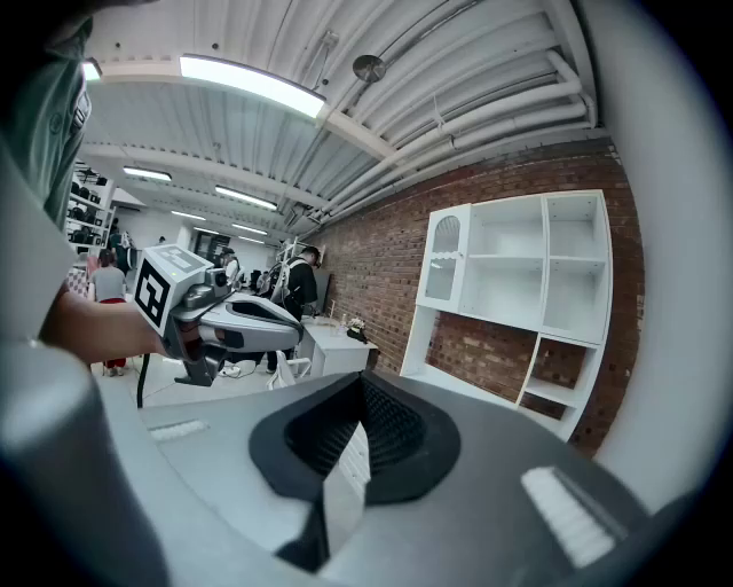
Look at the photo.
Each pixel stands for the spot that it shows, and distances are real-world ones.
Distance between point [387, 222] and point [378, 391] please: Roughly 217.3 cm
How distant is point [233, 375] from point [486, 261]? Roughly 264.3 cm
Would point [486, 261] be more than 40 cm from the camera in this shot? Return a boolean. True
